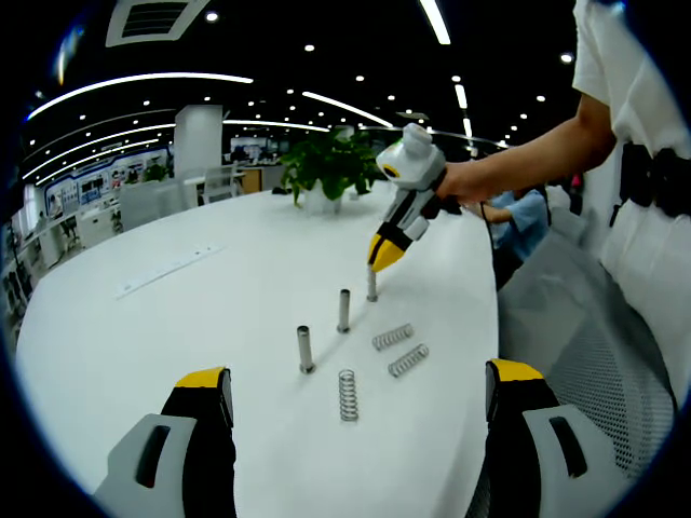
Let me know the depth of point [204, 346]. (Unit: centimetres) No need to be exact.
22
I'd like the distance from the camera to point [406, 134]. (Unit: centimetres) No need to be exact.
25
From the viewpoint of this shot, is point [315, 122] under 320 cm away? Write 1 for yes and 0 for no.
0
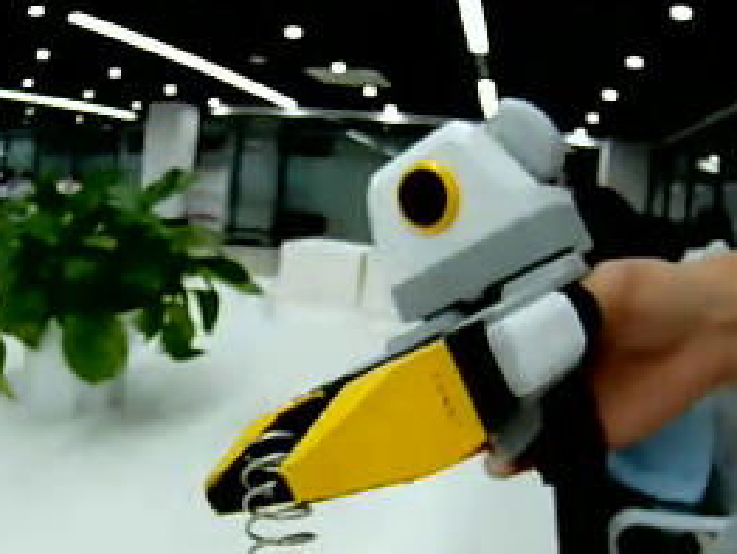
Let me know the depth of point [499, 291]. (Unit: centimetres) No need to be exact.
22
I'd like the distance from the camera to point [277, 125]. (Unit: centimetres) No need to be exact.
559
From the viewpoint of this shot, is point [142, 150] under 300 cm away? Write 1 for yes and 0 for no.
0
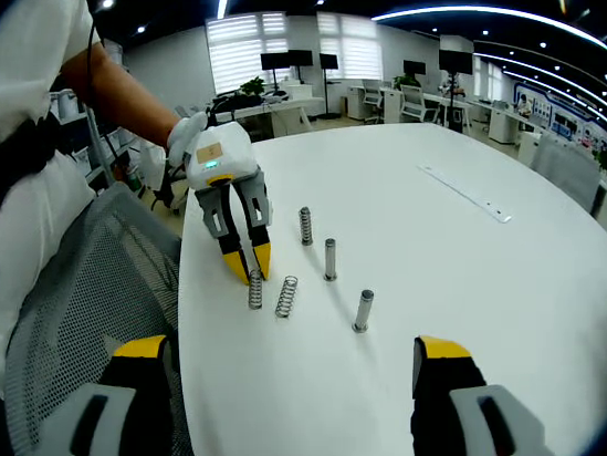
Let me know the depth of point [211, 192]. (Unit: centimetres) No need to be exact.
26
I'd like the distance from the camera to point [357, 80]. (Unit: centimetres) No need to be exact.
443
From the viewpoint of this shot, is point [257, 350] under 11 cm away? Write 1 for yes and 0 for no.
0
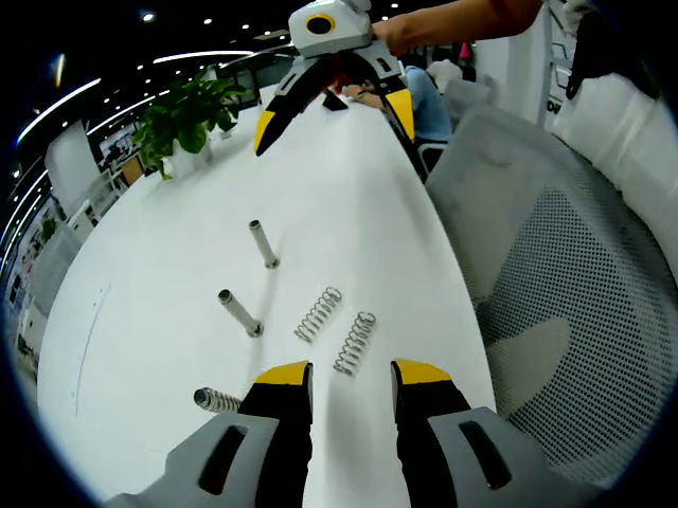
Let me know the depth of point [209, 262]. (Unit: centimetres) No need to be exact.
25
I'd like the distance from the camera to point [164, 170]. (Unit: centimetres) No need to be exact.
51
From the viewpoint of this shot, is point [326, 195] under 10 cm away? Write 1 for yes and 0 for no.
0
